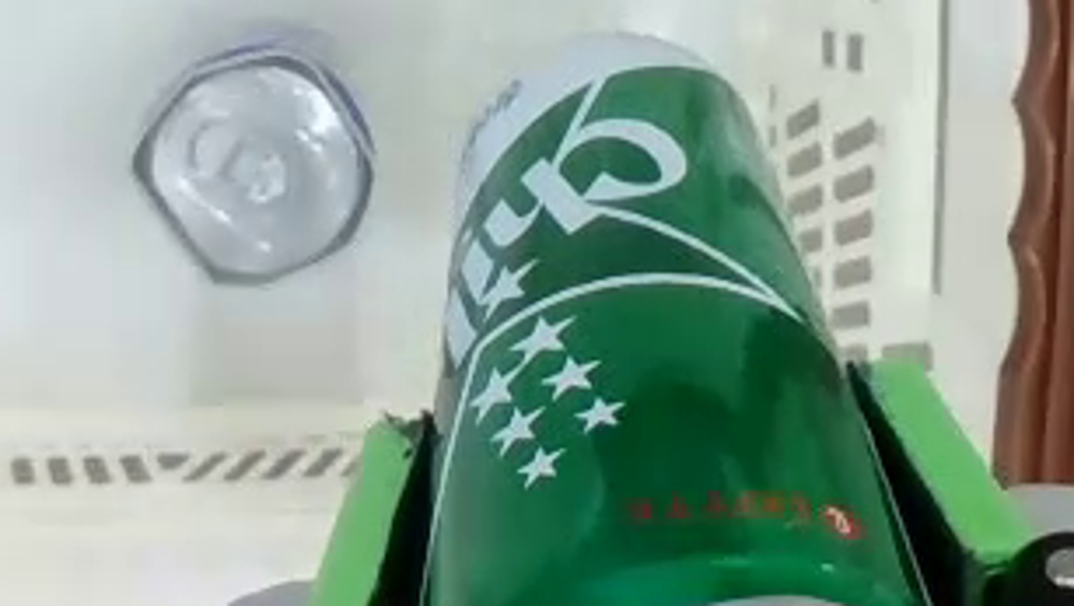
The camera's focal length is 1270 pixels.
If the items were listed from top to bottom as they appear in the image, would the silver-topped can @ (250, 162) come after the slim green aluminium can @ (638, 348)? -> No.
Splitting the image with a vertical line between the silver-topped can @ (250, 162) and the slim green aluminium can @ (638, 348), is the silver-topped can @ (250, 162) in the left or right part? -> Left.
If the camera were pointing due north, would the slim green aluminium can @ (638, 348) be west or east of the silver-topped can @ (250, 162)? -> East.
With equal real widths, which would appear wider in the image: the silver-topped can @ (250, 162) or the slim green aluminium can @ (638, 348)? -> The slim green aluminium can.
